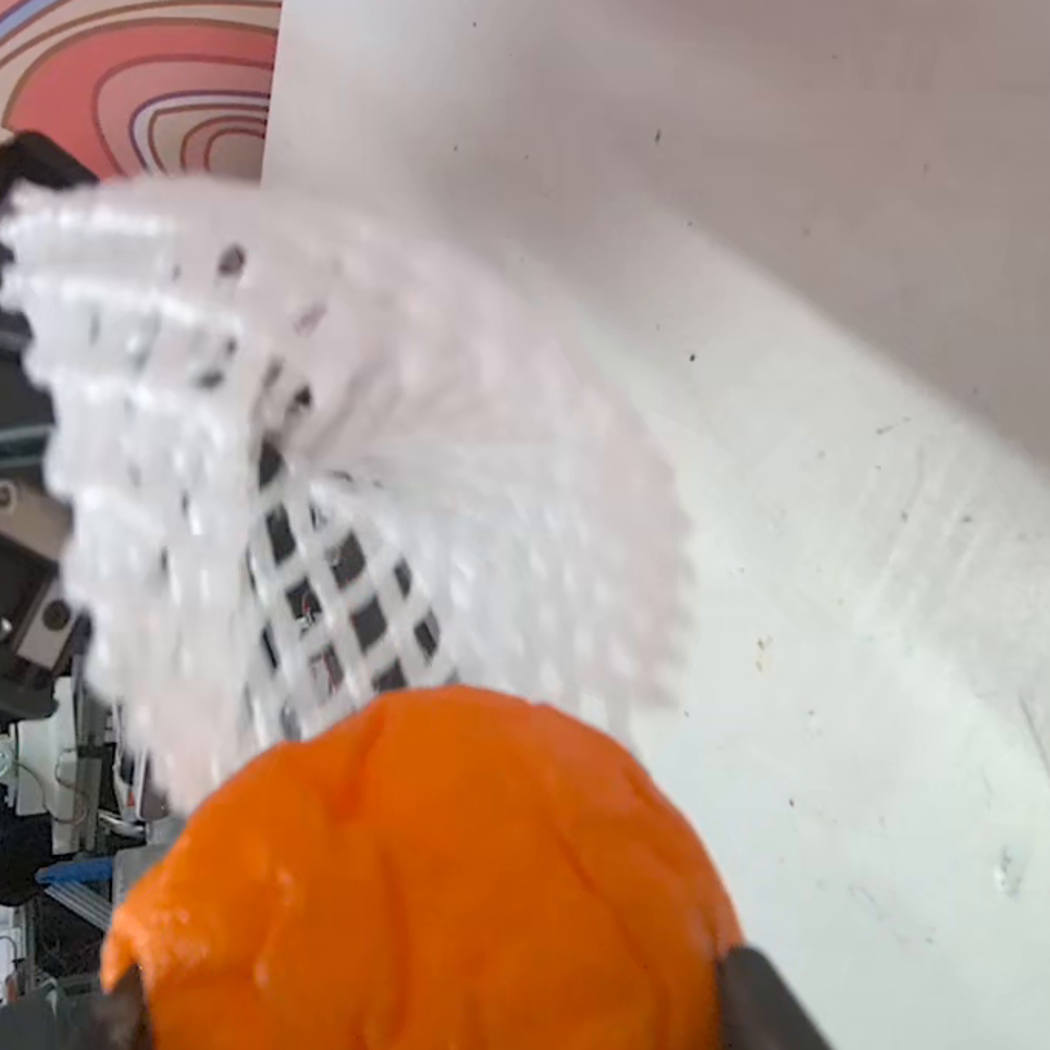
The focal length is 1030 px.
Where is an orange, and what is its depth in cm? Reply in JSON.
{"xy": [429, 932], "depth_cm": 7.5}
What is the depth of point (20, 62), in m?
0.62
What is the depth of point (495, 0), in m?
0.34
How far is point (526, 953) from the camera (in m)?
0.07
